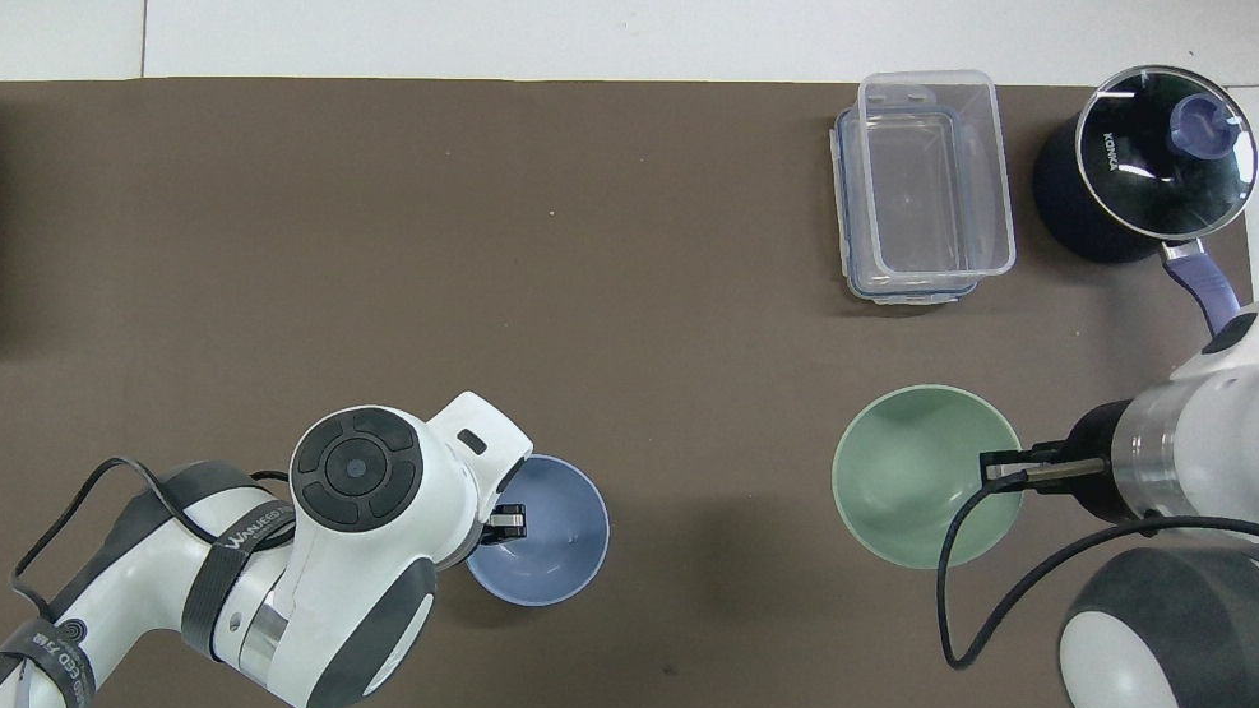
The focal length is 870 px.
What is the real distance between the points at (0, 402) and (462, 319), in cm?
46.4
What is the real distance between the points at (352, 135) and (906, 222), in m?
0.568
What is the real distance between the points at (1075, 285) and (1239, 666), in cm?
66.6
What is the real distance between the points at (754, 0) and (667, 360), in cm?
39.5
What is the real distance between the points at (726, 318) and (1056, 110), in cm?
40.3
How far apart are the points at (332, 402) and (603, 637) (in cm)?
35.1
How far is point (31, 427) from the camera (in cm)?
85.6
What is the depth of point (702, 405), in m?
0.862
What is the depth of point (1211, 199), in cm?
83.6
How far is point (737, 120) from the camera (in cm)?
89.1
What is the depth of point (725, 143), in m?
0.889
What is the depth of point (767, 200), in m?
0.888
